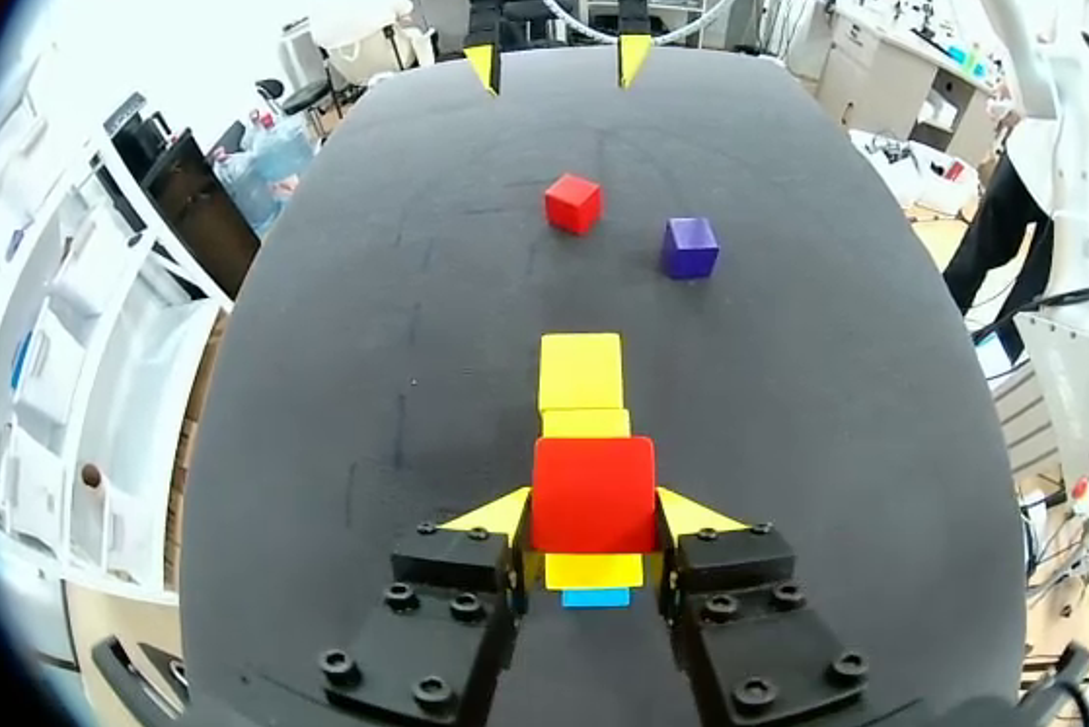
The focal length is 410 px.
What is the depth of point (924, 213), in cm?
149.5
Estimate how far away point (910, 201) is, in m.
1.467
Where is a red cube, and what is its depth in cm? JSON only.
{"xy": [575, 201], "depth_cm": 28.6}
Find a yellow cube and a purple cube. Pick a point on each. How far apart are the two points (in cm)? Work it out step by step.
Yellow cube: at (579, 363), depth ≈ 15.2 cm
Purple cube: at (692, 250), depth ≈ 26.2 cm
Gap in the image plane ≈ 9.8 cm
Depth gap = 26.2 − 15.2 = 11.0 cm
Straight-line distance = √(gap in the image plane² + depth gap²) = √(9.8² + 11.0²) = 14.7 cm
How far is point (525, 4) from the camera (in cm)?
138.0
